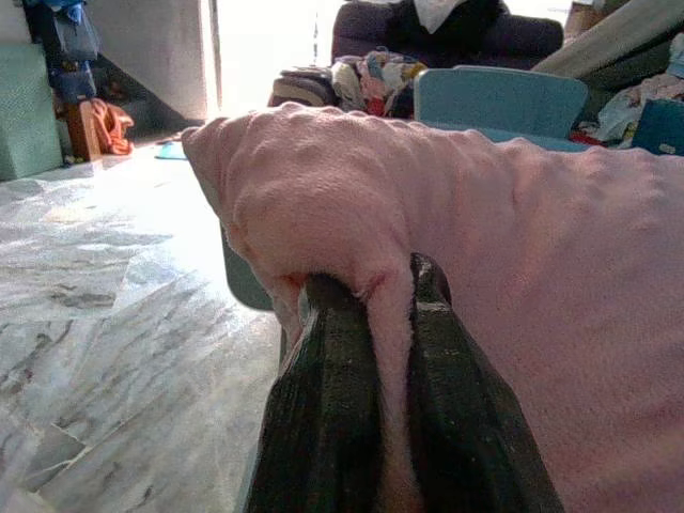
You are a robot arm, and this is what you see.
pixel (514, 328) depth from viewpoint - 0.108 m.
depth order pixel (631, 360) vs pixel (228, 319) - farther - Pixel (228, 319).
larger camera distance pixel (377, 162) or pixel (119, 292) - Pixel (119, 292).
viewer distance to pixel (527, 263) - 0.123 m.
